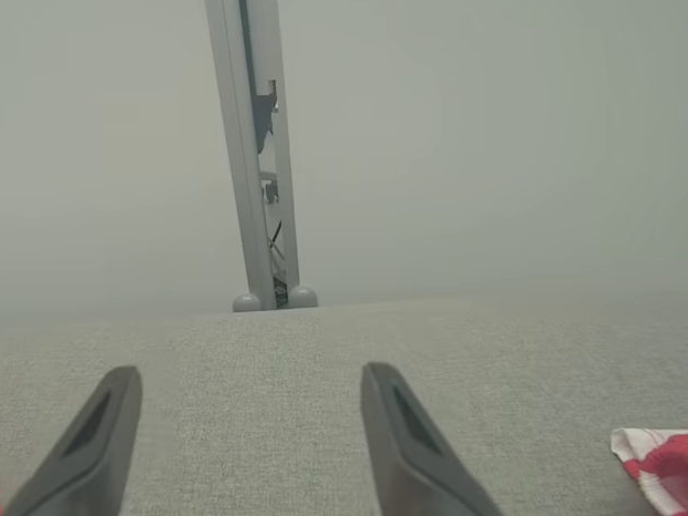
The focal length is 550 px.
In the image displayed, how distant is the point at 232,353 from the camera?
0.38 m

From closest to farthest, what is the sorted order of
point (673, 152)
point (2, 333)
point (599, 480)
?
point (599, 480) < point (2, 333) < point (673, 152)

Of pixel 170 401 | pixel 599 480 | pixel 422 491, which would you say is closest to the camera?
pixel 422 491

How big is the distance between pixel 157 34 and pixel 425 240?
15.77 inches

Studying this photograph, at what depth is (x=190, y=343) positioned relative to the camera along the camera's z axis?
1.287 ft

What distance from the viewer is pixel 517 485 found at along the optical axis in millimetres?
262

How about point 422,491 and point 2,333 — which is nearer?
point 422,491

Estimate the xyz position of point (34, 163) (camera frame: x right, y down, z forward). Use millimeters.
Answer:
(-378, -120, 637)

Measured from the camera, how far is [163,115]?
63.8 cm

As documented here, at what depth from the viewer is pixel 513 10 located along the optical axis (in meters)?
0.64

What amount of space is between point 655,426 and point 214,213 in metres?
0.53

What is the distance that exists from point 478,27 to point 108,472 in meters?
0.65

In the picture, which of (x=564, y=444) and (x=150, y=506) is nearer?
(x=150, y=506)

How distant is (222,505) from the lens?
0.24 m

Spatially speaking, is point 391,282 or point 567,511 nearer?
point 567,511

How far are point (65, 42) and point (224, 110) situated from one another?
18.8 cm

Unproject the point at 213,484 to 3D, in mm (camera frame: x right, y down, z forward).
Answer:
(-64, 112, 255)

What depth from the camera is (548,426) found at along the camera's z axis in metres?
0.30

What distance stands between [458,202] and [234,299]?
312 millimetres

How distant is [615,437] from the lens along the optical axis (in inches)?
11.30

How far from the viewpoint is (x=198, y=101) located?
0.64m

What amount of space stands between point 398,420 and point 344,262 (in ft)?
2.15

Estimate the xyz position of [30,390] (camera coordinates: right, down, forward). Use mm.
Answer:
(-211, 88, 333)
